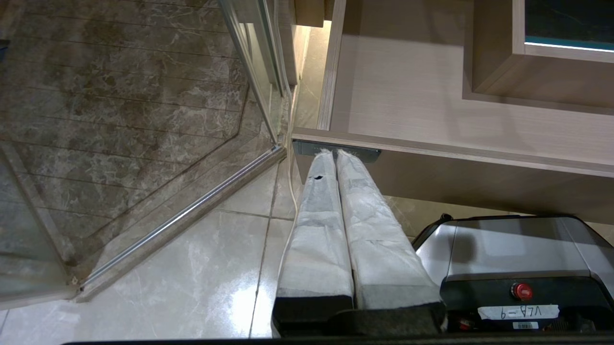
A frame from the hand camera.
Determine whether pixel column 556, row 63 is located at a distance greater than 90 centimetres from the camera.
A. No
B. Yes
A
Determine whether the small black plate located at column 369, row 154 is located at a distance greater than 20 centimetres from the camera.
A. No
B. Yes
B
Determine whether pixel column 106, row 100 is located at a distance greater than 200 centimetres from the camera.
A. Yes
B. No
B
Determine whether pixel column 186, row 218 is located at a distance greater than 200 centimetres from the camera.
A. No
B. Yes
A
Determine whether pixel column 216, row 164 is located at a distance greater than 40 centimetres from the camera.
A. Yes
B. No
A
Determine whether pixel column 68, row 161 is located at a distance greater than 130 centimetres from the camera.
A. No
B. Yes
A
